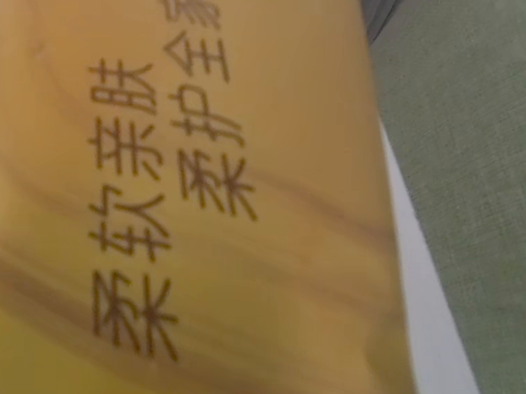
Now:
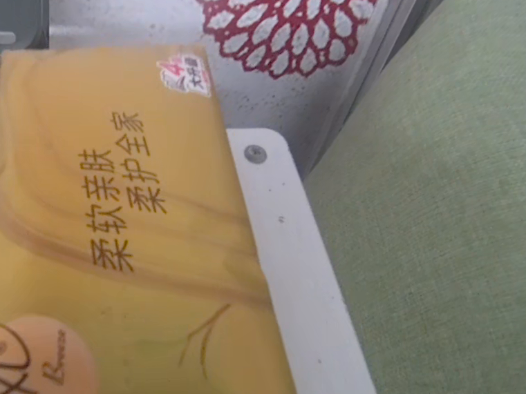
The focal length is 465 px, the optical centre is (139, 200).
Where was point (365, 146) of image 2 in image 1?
[435, 27]
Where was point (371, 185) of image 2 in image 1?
[441, 74]
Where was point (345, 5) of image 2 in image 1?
out of view
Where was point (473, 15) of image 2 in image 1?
out of view
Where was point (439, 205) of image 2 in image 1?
out of view
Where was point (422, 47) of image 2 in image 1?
out of view
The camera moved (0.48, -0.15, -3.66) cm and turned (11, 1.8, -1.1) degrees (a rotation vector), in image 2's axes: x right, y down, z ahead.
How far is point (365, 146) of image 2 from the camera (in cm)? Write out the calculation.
Match in image 1: (435, 27)
Lens distortion: small, but non-square pixels can throw off triangulation
Depth by eye: about 30.9 cm
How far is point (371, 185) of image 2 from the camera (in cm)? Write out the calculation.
Match in image 1: (441, 74)
Lens distortion: small, but non-square pixels can throw off triangulation
Depth by eye: about 28.9 cm
